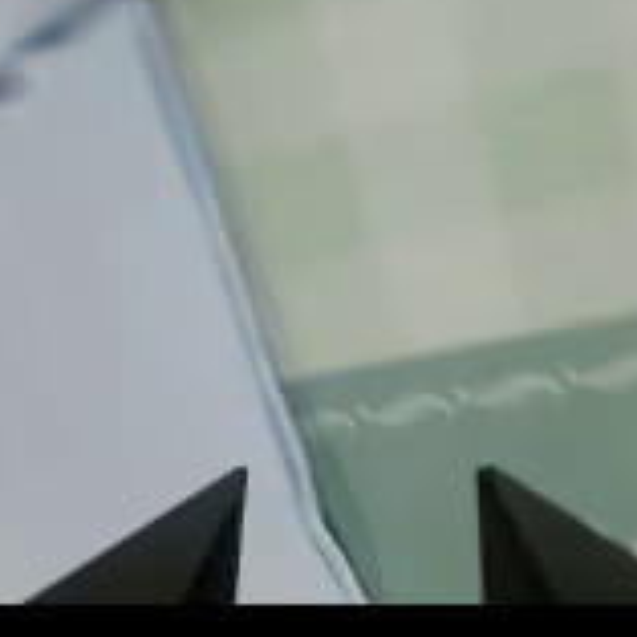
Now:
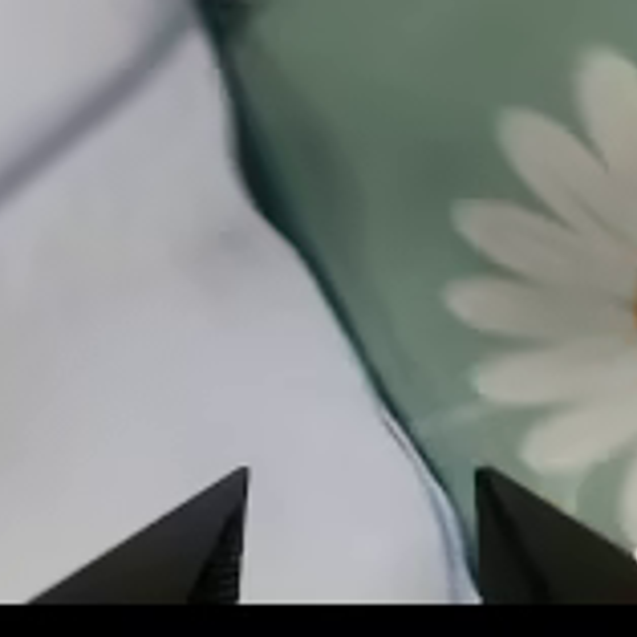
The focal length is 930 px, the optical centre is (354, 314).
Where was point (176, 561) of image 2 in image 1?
on the gripper
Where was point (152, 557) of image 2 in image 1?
on the gripper
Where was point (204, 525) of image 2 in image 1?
on the gripper
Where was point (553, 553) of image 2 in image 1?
on the gripper
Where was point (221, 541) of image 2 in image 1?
on the gripper
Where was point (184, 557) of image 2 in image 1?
on the gripper
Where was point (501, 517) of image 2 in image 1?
on the gripper
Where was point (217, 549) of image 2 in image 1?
on the gripper
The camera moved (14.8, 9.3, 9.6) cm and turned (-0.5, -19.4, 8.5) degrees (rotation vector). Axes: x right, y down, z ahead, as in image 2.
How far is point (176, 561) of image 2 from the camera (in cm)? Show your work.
Same point in image 1: it moves with the camera, so can't triangulate
Depth ≈ 14.3 cm
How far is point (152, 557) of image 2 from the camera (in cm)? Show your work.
Same point in image 1: it moves with the camera, so can't triangulate
Depth ≈ 14.5 cm
